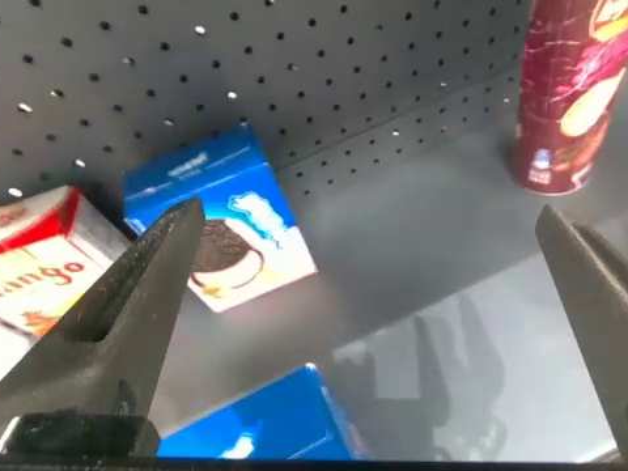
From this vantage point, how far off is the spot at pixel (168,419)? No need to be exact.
About 0.33 metres.
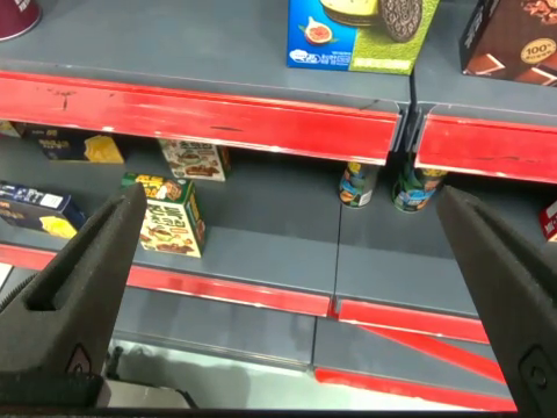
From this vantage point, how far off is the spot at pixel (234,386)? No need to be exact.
About 0.96 metres.
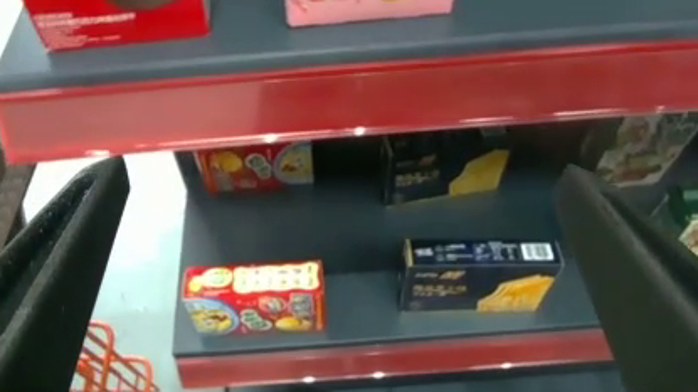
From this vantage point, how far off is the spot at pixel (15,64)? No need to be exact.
About 0.29 metres.
